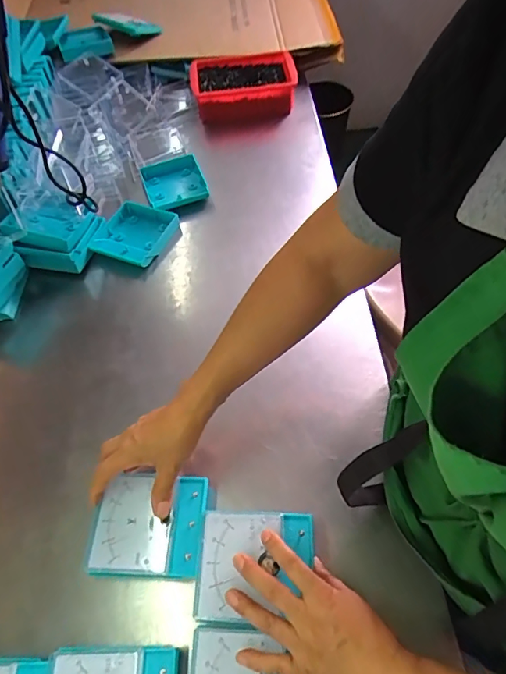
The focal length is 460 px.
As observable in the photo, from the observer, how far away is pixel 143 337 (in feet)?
2.161

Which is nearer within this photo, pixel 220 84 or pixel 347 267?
pixel 347 267

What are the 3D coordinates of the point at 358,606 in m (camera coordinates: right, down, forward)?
(0.093, 0.236, 0.400)

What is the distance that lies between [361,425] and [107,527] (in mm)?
311

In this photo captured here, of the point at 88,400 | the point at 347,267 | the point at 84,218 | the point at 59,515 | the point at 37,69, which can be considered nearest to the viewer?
the point at 347,267

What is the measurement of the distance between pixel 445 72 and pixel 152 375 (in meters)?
0.498

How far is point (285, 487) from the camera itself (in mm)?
535

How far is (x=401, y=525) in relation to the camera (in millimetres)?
420

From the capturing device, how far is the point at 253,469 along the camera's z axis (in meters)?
0.558

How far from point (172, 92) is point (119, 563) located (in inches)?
35.09

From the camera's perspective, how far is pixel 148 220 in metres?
0.771

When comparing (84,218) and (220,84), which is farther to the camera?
(220,84)

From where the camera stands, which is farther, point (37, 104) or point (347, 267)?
point (37, 104)

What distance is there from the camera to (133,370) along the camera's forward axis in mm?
630

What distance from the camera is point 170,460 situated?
45.2cm

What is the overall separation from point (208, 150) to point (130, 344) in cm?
43.0

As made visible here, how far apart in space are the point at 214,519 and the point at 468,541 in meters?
0.239

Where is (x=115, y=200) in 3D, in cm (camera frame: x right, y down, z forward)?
(-23.1, -23.1, 77.0)

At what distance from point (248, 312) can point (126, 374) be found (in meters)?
0.261

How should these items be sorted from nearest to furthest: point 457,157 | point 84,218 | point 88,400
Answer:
point 457,157, point 88,400, point 84,218

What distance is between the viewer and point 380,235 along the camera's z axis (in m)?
0.355

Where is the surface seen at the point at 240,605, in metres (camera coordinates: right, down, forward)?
(-0.012, 0.243, 0.412)

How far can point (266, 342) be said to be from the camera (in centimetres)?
44.3
